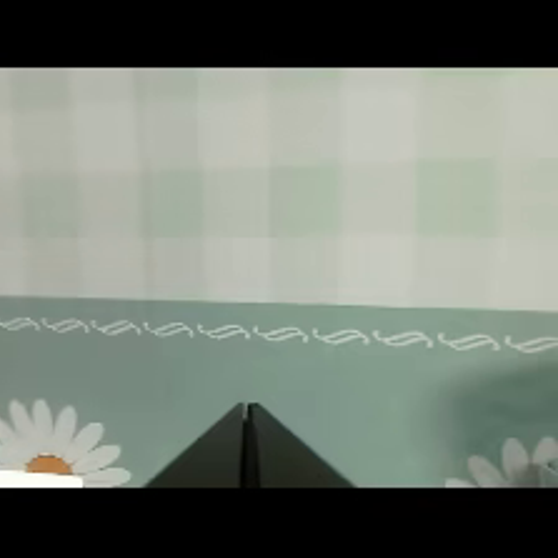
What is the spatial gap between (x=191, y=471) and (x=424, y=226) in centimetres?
24.2

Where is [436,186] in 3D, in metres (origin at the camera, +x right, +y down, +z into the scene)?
(0.088, -0.052, 0.333)

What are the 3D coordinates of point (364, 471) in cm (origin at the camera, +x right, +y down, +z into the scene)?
(5.4, 12.4, 36.6)

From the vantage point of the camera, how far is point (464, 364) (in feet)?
1.14

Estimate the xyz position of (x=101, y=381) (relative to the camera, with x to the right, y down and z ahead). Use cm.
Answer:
(-12.3, 7.1, 38.7)

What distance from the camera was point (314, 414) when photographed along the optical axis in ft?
1.20

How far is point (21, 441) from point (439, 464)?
29.0 centimetres

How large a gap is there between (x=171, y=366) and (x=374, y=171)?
0.586 feet

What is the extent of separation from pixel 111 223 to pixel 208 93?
0.338 feet

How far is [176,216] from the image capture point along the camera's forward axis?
1.187 feet

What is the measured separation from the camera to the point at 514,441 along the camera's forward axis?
34.8 cm

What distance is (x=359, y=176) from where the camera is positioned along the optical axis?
0.34 m

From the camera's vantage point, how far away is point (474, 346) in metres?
0.34

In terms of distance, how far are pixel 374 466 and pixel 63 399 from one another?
0.22m

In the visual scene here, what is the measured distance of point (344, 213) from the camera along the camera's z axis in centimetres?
34.5

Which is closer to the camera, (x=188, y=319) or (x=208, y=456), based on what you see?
(x=208, y=456)

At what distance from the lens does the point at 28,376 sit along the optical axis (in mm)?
394

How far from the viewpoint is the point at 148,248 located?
1.208 ft

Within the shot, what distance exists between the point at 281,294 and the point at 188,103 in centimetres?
12.8

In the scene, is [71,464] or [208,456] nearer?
[208,456]

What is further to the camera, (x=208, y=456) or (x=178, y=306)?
(x=178, y=306)
